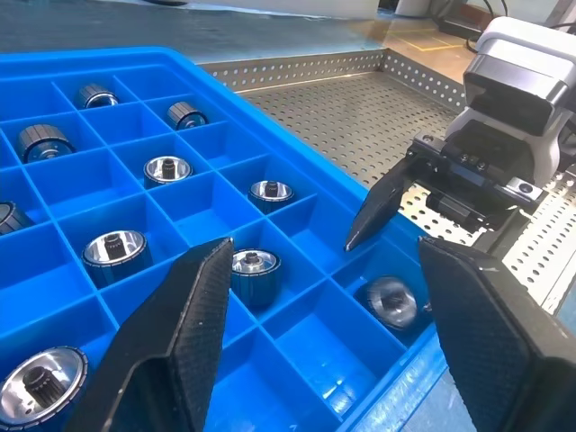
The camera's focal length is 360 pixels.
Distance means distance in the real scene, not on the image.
Prompt: Distance of the spot at (300, 266) relative to the spot at (112, 304)?
Response: 10.3 cm.

Prompt: Of the spot at (198, 23) and the spot at (112, 304), which one is farther from the camera?
Response: The spot at (198, 23).

Prompt: hey which is further back, the spot at (82, 265) or the spot at (322, 283)
Response: The spot at (322, 283).

Prompt: In the actual world, the spot at (85, 234) is how far from the spot at (82, 265)?
Response: 3.9 cm.

Prompt: How far from the camera would you say the spot at (213, 121) is?
Response: 31.9 cm.

Prompt: The spot at (198, 23) to the spot at (213, 121), how far?
Response: 38.3 cm.

